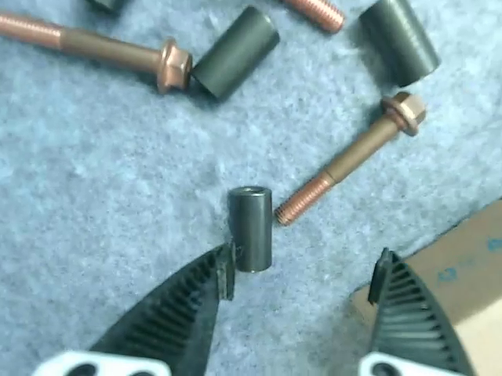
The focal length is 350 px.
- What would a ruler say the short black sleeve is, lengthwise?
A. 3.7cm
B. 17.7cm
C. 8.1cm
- A
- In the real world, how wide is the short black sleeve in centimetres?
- 1.8cm
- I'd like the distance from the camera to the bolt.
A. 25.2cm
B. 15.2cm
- B
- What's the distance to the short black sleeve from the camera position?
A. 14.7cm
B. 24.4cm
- A
